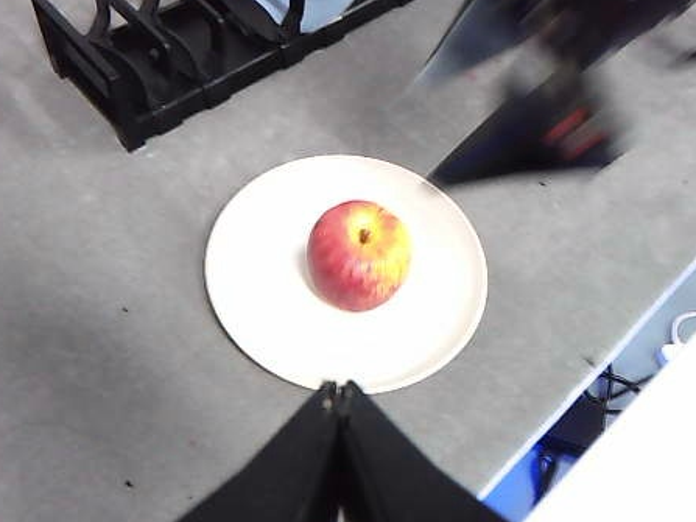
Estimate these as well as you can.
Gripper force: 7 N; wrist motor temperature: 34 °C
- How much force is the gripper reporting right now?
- The gripper force reads 7 N.
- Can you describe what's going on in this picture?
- A red and yellow apple sits on a white plate on a grey surface. A black rack holding something light blue is at the top left, and a blurry dark shape is at the upper right. Dark gripper tips show at the bottom, and some cables are visible at the lower right.
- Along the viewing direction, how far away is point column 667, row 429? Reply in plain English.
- The estimated depth of point column 667, row 429 from the camera is 493 millimetres.
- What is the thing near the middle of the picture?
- It's a red and yellow apple.
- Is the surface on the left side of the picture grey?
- Yes, it's grey.
